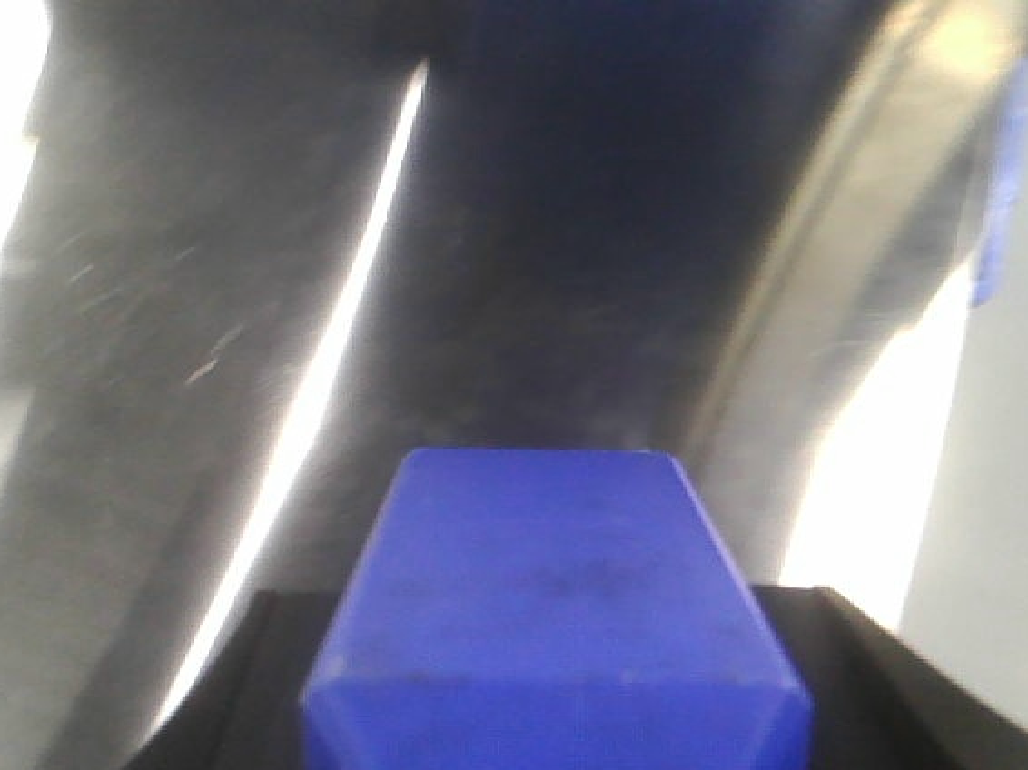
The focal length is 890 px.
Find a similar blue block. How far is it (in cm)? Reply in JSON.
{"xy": [554, 685], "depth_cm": 7.2}
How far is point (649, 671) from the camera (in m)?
0.074
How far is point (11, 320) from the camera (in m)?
0.293
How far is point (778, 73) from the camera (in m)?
0.413
